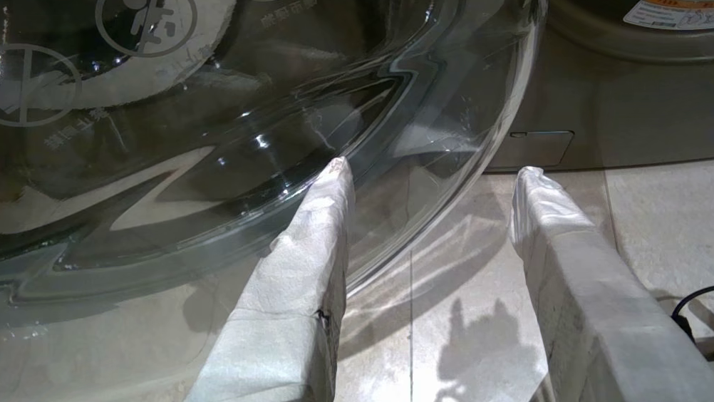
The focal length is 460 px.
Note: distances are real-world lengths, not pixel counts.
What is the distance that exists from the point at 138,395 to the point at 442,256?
52.9cm

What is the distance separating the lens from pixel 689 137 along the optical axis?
2.155ft

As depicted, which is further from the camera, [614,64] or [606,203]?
[606,203]

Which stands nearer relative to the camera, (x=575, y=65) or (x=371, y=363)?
(x=575, y=65)

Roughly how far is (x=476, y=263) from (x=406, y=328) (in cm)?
15.3

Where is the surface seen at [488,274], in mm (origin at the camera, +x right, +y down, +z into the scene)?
(210, 118, 725)

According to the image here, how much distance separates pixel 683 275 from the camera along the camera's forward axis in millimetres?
670

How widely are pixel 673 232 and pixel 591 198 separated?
135 mm

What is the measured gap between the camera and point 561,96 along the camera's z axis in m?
0.572

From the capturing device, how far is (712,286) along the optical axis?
2.156 ft

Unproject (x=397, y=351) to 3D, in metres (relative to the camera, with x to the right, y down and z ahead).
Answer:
(0.064, 0.231, 0.705)

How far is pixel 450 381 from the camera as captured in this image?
0.674 m

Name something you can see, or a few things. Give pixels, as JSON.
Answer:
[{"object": "glass door", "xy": [221, 125]}]

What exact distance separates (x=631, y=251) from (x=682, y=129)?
0.198 meters

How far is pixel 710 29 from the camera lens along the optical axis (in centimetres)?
49.8

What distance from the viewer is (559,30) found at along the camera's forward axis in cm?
47.6

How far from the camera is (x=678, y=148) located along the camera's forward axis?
2.240 feet
